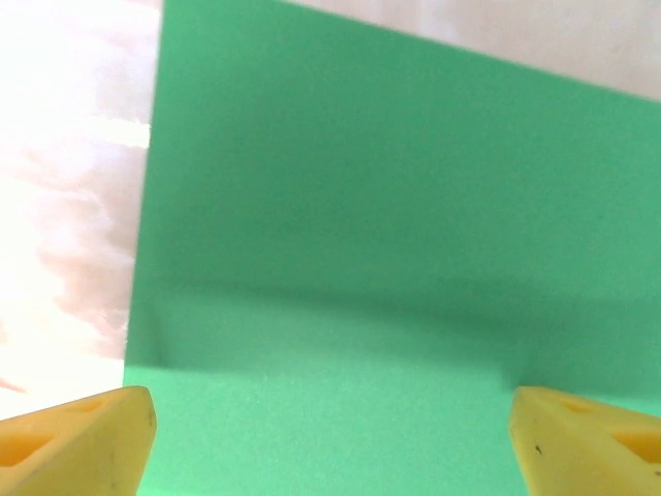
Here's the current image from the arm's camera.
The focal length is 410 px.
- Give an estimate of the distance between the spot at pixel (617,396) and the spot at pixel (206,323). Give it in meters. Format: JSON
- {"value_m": 0.104}
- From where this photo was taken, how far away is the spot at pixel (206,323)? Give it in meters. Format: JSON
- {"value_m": 0.101}
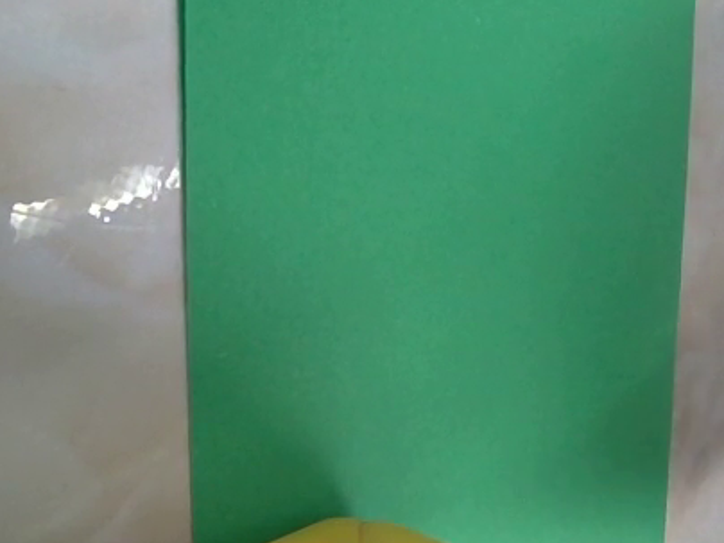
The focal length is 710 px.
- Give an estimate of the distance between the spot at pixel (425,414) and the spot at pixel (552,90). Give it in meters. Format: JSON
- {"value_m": 0.053}
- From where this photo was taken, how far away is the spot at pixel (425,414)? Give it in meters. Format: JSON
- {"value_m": 0.099}
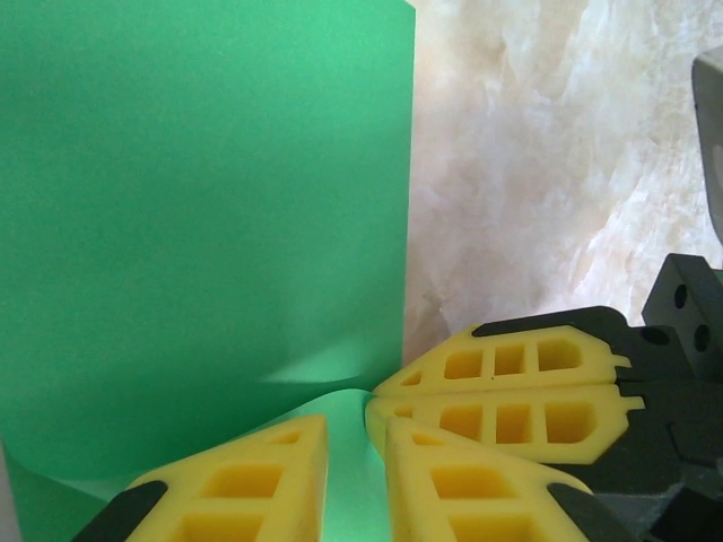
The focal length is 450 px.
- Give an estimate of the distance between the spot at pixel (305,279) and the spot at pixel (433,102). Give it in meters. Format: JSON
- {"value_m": 0.064}
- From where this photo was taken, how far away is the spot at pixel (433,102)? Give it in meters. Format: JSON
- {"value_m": 0.127}
